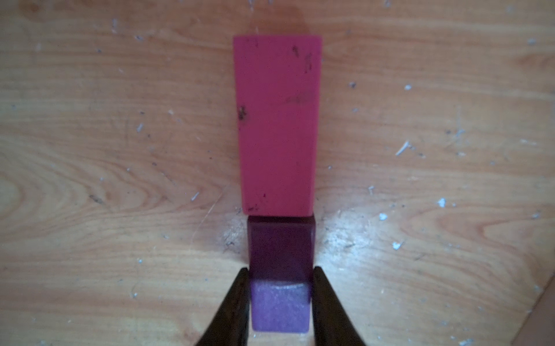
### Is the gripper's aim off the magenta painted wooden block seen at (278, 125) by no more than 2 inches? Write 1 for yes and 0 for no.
0

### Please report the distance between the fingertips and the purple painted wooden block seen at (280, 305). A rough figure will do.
That's about 1 centimeter.

